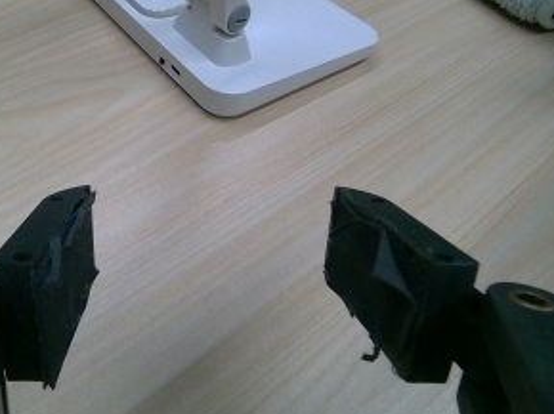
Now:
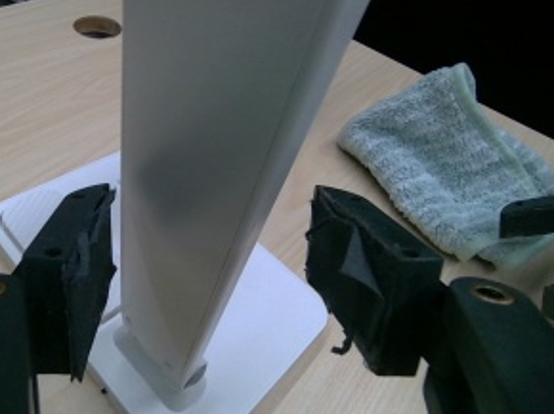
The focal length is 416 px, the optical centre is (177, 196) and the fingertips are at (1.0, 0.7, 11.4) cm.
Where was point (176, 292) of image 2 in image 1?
out of view
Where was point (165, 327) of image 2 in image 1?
out of view
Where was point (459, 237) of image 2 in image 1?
out of view
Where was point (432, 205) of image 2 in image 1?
out of view
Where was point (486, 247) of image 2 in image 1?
out of view
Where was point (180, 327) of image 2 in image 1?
out of view
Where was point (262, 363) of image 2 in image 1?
[304, 53]
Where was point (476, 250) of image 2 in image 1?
out of view
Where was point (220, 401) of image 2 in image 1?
[260, 67]
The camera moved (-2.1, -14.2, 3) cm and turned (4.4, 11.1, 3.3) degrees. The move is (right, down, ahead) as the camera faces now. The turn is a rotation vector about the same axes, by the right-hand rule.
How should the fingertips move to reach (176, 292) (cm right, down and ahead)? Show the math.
Same point in image 1: out of view, so can't triangulate
Depth ≈ 11.1 cm
Right of the camera = (x - centre x) * depth / focal length = (176 - 177) * 11.1 / 416 = 0.0 cm
Down from the camera = (y - centre y) * depth / focal length = (292 - 196) * 11.1 / 416 = 2.6 cm
From the fingertips = (right, down, depth) - fingertips = (0.0, 2.6, 11.1) - (1.0, 0.7, 11.4) = (-1.0, 1.9, -0.3) cm
Between the fingers? maybe
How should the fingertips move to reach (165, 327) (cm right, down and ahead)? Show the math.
Same point in image 1: out of view, so can't triangulate
Depth ≈ 13.8 cm
Right of the camera = (x - centre x) * depth / focal length = (165 - 177) * 13.8 / 416 = -0.4 cm
Down from the camera = (y - centre y) * depth / focal length = (327 - 196) * 13.8 / 416 = 4.3 cm
From the fingertips = (right, down, depth) - fingertips = (-0.4, 4.3, 13.8) - (1.0, 0.7, 11.4) = (-1.4, 3.6, 2.4) cm
Between the fingers? no
